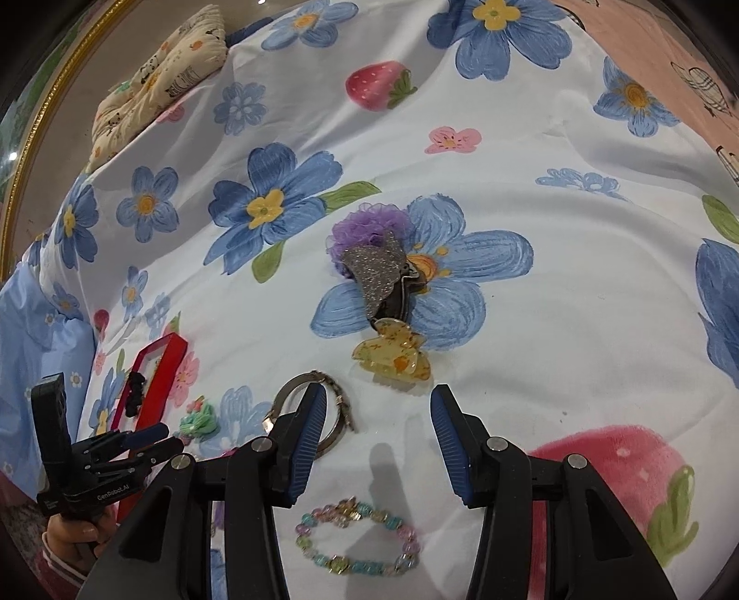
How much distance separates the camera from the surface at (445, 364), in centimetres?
About 16.4 cm.

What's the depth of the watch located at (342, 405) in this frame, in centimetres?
Approximately 17.3 cm.

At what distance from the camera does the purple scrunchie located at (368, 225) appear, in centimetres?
Estimated at 24.4 cm.

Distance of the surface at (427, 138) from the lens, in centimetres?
Looks like 35.2 cm.

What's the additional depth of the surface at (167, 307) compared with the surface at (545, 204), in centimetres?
It's 23.0 cm deeper.

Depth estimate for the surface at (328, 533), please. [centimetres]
Approximately 12.8 cm.

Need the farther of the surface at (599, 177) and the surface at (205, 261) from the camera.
Farther: the surface at (205, 261)

